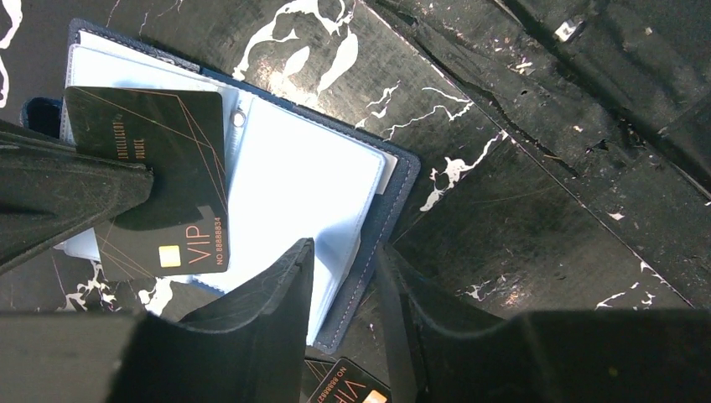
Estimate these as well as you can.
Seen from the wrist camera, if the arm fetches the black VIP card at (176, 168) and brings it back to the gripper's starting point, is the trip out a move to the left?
Yes
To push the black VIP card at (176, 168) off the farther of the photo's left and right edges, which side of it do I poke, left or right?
Left
